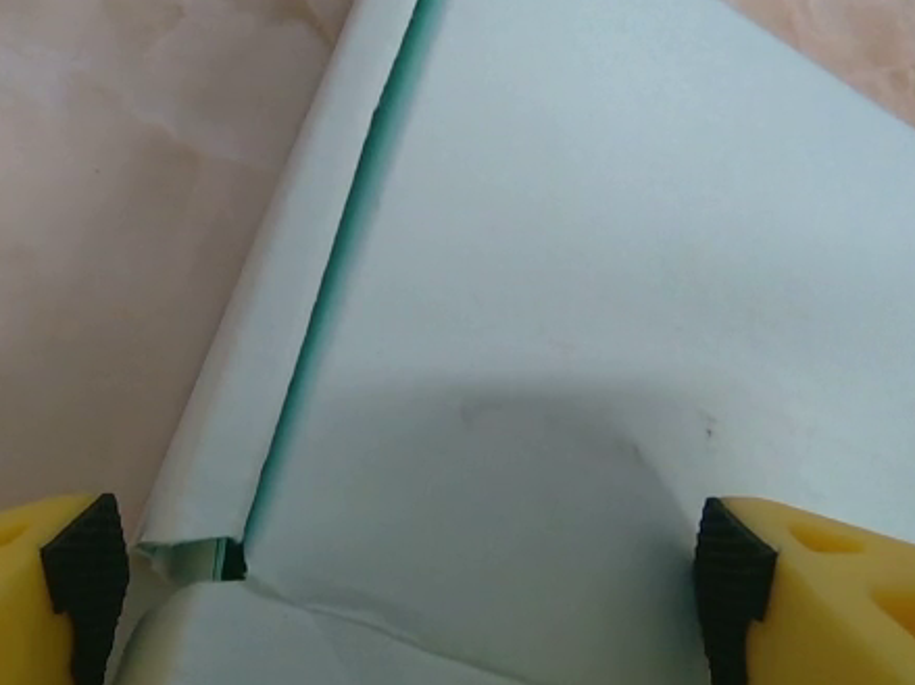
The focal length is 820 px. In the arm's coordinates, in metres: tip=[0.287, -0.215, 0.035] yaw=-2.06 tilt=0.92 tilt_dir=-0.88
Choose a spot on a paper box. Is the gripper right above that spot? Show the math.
Paper box: at (601, 267)
Spot straight below the gripper: (405, 541)
Error right in the picture ≈ 0.018 m
Error up in the picture ≈ 0.031 m
Picture right, in the arm's axes = (cos(yaw), sin(yaw)) = (cos(-2.06), sin(-2.06)) = (-0.470, -0.883)
Picture up, in the arm's axes = (-sin(yaw), cos(yaw)) = (0.883, -0.470)
Move = error right × picture right + error up × picture up = 0.018 × (-0.470, -0.883) + 0.031 × (0.883, -0.470) = (0.019, -0.030) m
Target = tip + move = (0.287, -0.215) + (0.019, -0.030) = (0.306, -0.245) m
Length of the move = √(0.019² + (-0.030)²) = 0.036 m
Lined up (within 0.02 m)? 0.036 ≥ 0.02, so no
